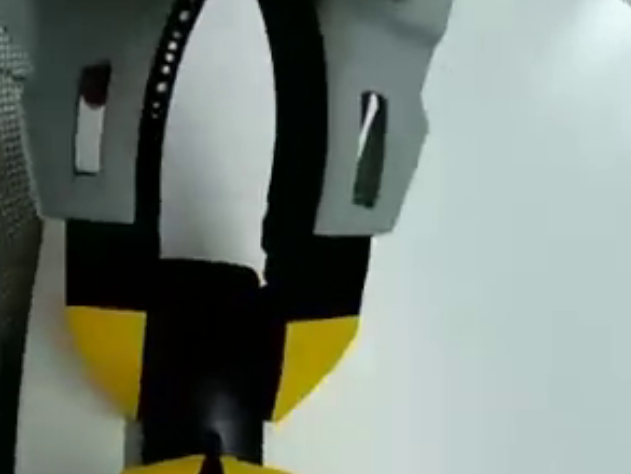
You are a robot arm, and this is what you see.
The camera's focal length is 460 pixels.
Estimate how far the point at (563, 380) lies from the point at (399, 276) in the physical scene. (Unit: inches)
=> 4.2 inches
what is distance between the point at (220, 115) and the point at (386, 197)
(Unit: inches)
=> 4.5 inches
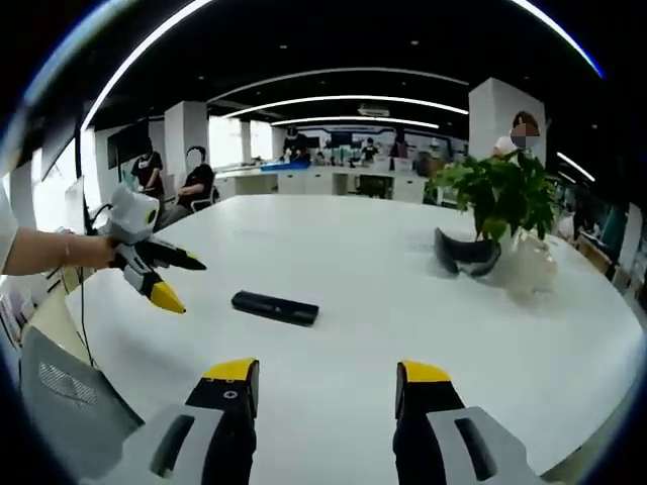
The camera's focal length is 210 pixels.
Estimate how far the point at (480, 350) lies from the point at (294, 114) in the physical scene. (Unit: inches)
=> 242.1 inches
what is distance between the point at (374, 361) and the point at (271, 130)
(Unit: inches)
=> 244.5 inches
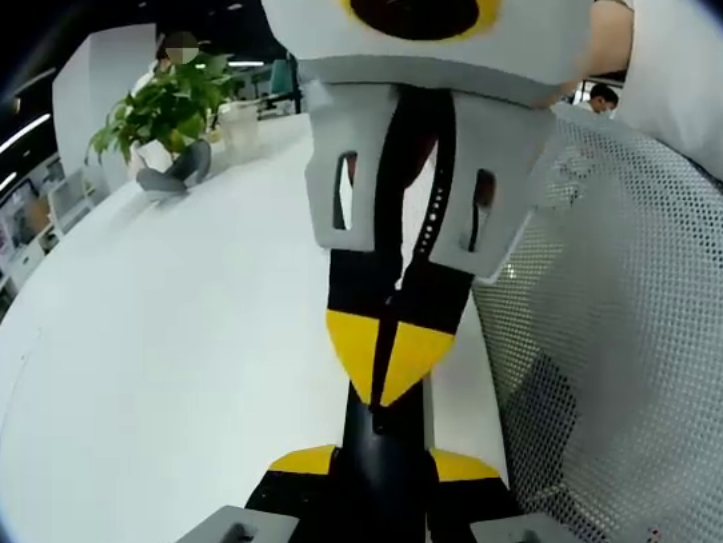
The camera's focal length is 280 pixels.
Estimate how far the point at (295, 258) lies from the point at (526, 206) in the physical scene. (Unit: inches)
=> 8.0 inches
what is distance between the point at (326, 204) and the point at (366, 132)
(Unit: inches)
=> 1.1 inches
